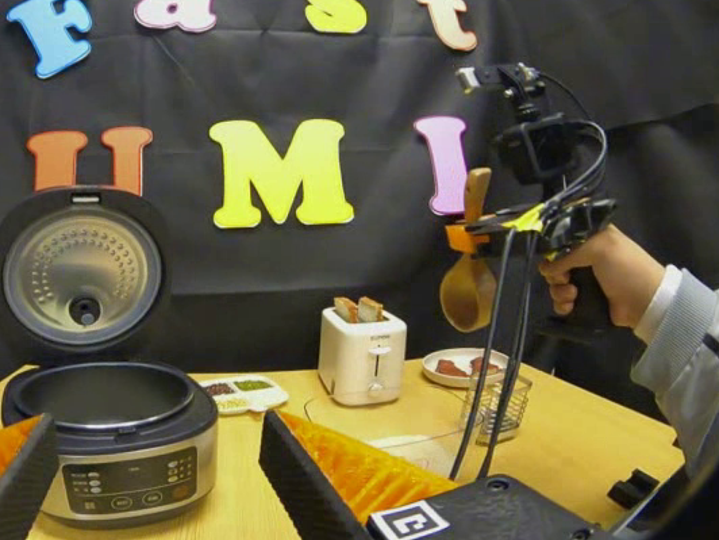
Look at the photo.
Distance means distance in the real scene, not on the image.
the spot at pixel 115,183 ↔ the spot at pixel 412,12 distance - 38.3 inches
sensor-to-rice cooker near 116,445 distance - 11.7 inches
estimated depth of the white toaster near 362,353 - 27.1 inches
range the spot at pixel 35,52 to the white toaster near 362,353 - 43.1 inches
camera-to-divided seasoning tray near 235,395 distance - 27.9 inches
